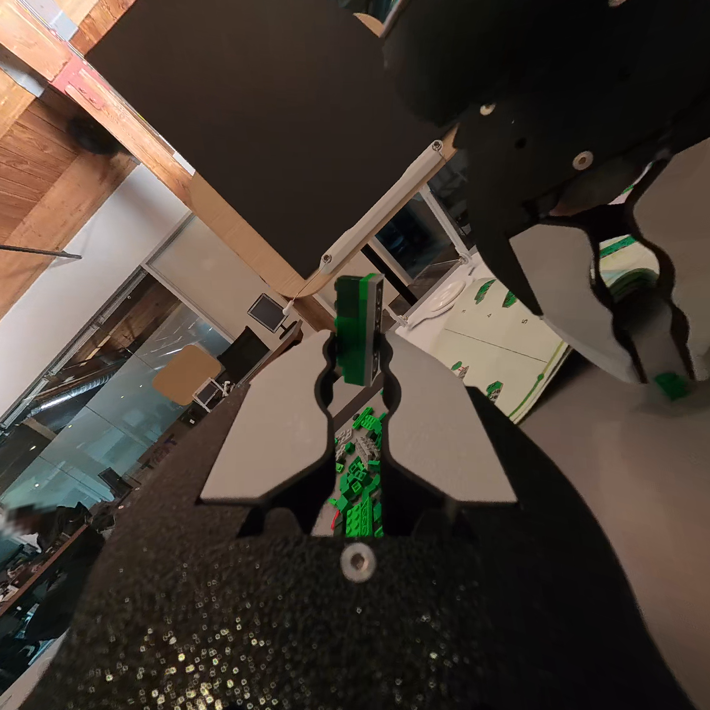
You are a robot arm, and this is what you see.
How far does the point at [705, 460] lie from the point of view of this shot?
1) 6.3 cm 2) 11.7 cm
2) 11.7 cm
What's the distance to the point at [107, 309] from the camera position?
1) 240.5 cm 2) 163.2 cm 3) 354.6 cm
3) 354.6 cm
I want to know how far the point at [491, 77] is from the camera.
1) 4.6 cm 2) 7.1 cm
2) 7.1 cm
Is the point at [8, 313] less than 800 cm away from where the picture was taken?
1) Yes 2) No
1) Yes
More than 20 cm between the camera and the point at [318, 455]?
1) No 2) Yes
1) No
